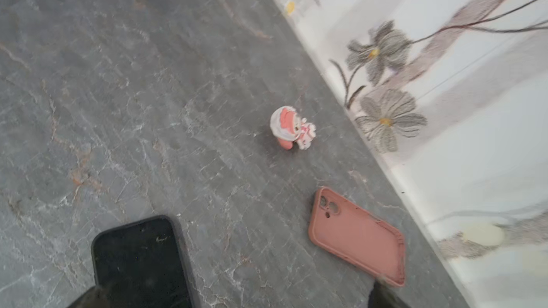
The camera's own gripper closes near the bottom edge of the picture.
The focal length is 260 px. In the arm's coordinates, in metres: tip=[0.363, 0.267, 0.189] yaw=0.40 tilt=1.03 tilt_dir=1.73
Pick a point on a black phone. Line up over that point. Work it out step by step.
Black phone: at (152, 299)
Spot straight below the gripper: (161, 306)
Gap right in the picture: about -0.008 m
Gap up in the picture: about 0.006 m
Picture right, in the arm's axes = (cos(yaw), sin(yaw)) = (cos(0.40), sin(0.40)) = (0.921, 0.389)
Picture up, in the arm's axes = (-sin(yaw), cos(yaw)) = (-0.389, 0.921)
Move = gap right * picture right + gap up * picture up = -0.008 * (0.921, 0.389) + 0.006 * (-0.389, 0.921) = (-0.010, 0.002) m
New position = tip + move = (0.363, 0.267) + (-0.010, 0.002) = (0.353, 0.269) m
Distance to move = sqrt((-0.010)^2 + 0.002^2) = 0.010 m
Lined up before the move (within 0.02 m)? 0.010 < 0.02, so yes
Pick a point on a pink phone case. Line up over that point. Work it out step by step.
Pink phone case: at (357, 236)
Spot straight below the gripper: (161, 306)
Gap right in the picture: about 0.249 m
Gap up in the picture: about 0.077 m
Picture right, in the arm's axes = (cos(yaw), sin(yaw)) = (cos(0.40), sin(0.40)) = (0.921, 0.389)
Picture up, in the arm's axes = (-sin(yaw), cos(yaw)) = (-0.389, 0.921)
Move = gap right * picture right + gap up * picture up = 0.249 * (0.921, 0.389) + 0.077 * (-0.389, 0.921) = (0.199, 0.168) m
New position = tip + move = (0.363, 0.267) + (0.199, 0.168) = (0.562, 0.435) m
Distance to move = sqrt(0.199^2 + 0.168^2) = 0.260 m
Lined up before the move (within 0.02 m)? 0.260 >= 0.02, so no
